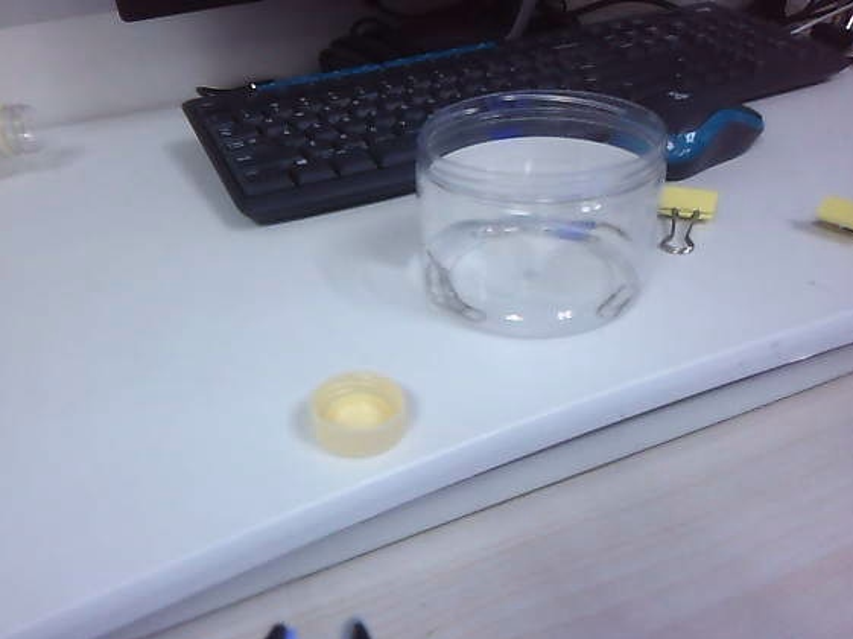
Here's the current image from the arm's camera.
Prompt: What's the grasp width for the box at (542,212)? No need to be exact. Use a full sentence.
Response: The box at (542,212) measures 10 cm across.

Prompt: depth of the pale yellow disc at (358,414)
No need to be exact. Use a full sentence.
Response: From the look of it, the pale yellow disc at (358,414) is 24 cm from the camera.

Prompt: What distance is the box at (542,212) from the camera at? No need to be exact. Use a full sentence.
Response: The scene depth at the box at (542,212) is 26 cm.

